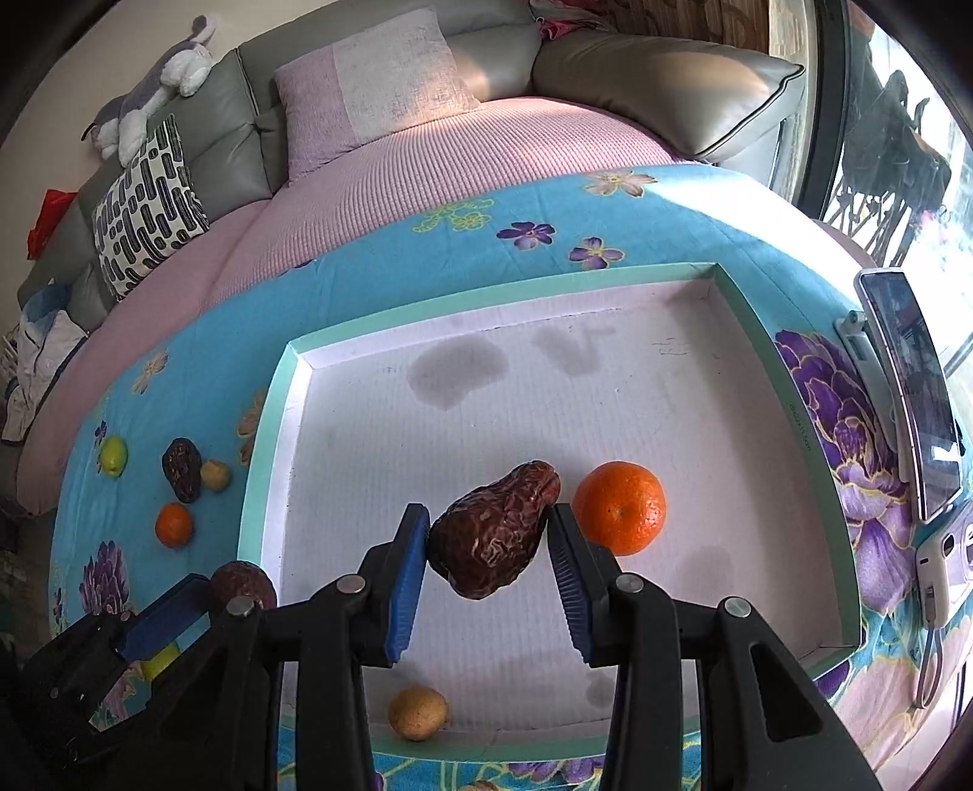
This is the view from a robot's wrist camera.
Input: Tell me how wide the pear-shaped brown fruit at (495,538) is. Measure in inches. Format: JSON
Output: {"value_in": 1.2}
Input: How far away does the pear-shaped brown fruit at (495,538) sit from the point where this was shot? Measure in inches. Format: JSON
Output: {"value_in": 4.2}
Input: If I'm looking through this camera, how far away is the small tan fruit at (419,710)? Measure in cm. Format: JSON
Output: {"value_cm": 11.5}
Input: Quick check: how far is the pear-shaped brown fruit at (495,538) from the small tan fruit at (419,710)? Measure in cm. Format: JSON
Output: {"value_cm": 8.8}
